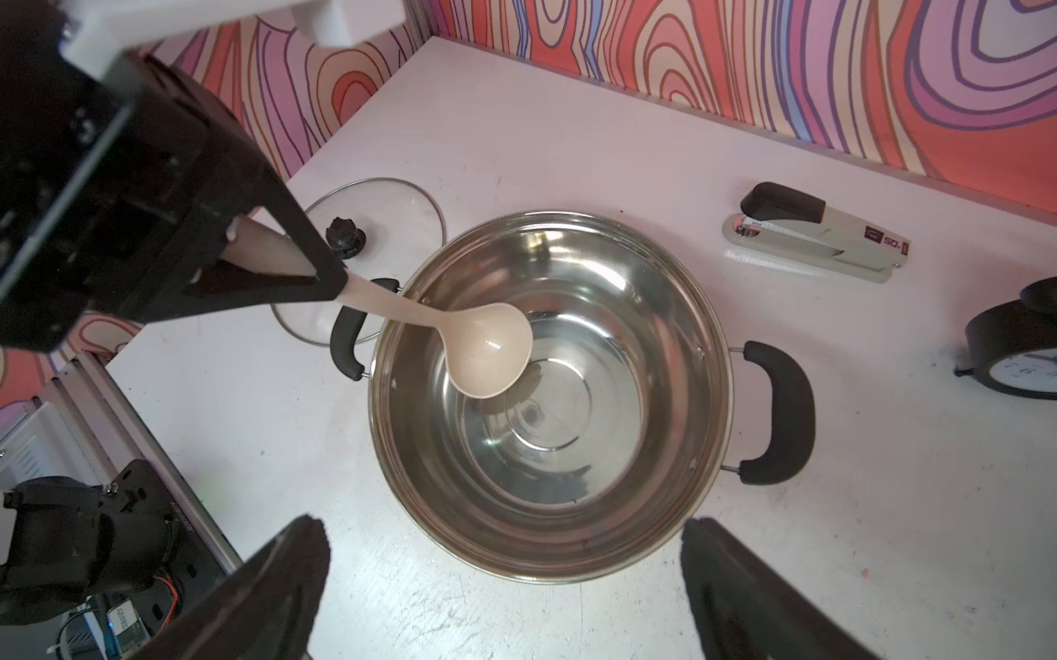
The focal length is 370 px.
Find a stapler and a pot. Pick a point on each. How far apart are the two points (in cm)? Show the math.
Stapler: pixel (787, 225), depth ≈ 36.8 cm
Pot: pixel (552, 479), depth ≈ 34.8 cm
Difference in the image plane ≈ 32.9 cm
Depth difference = 36.8 - 34.8 = 2.0 cm
Straight-line distance = √(difference in the image plane² + depth difference²) = √(32.9² + 2.0²) = 33.0 cm
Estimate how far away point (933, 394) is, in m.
0.325
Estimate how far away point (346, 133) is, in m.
0.605
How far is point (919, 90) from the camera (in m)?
0.380
